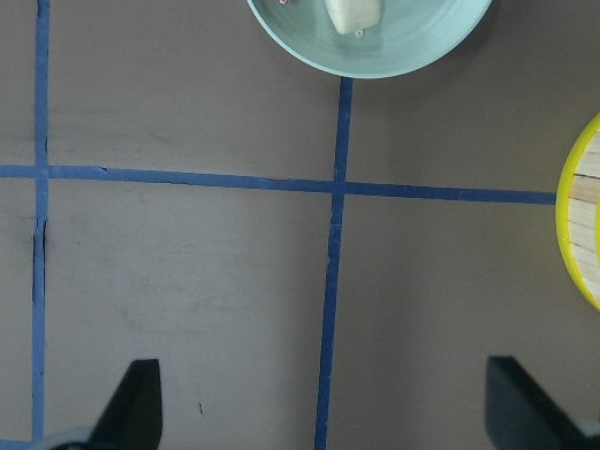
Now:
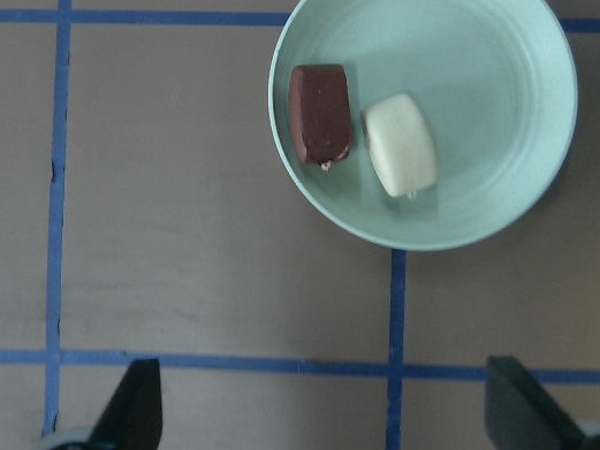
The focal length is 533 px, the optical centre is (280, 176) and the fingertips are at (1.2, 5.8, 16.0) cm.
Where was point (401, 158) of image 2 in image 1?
out of view
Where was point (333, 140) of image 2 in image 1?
out of view
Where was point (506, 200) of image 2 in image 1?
[440, 40]
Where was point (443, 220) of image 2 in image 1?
[386, 57]
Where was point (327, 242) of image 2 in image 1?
[284, 77]
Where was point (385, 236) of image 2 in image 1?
[334, 67]
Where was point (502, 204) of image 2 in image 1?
[437, 43]
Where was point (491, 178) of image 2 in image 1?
[428, 23]
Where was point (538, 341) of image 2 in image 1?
[461, 165]
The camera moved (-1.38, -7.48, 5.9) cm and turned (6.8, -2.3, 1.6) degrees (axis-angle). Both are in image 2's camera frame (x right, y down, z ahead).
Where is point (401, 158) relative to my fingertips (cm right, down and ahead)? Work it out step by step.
Match in image 1: out of view, so can't triangulate
Estimated depth ≈ 33.7 cm
Right of the camera = (x − centre x) × depth / focal length = (401 − 280) × 33.7 / 533 = 7.7 cm
Down from the camera = (y − centre y) × depth / focal length = (158 − 176) × 33.7 / 533 = -1.1 cm
From the fingertips = (right, down, depth) − fingertips = (7.7, -1.1, 33.7) − (1.2, 5.8, 16.0) = (6.5, -6.9, 17.7) cm
Would the fingertips close on that exact spot? no
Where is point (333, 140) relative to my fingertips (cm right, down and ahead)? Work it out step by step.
Match in image 1: out of view, so can't triangulate
Estimated depth ≈ 33.4 cm
Right of the camera = (x − centre x) × depth / focal length = (333 − 280) × 33.4 / 533 = 3.3 cm
Down from the camera = (y − centre y) × depth / focal length = (140 − 176) × 33.4 / 533 = -2.3 cm
From the fingertips = (right, down, depth) − fingertips = (3.3, -2.3, 33.4) − (1.2, 5.8, 16.0) = (2.1, -8.1, 17.4) cm
Would the fingertips close on that exact spot? no
